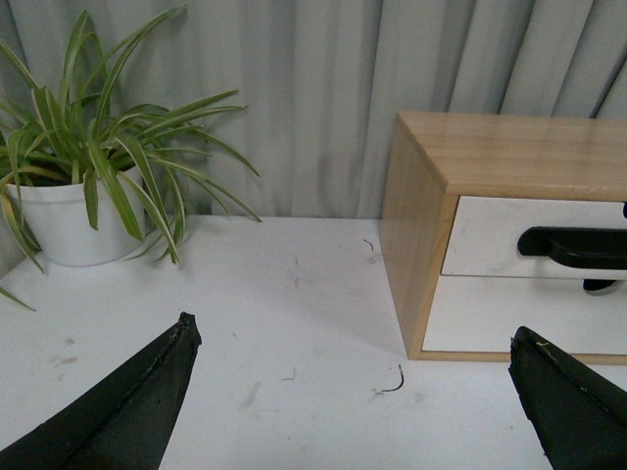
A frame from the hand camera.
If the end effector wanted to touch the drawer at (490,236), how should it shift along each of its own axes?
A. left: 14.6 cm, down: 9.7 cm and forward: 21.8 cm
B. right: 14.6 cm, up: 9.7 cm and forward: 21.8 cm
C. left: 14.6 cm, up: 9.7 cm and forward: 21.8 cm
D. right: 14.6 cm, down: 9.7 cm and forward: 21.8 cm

D. right: 14.6 cm, down: 9.7 cm and forward: 21.8 cm

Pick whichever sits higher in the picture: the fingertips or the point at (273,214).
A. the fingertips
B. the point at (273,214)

B. the point at (273,214)

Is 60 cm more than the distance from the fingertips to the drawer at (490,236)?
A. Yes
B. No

A. Yes

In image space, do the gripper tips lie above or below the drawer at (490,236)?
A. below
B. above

A. below

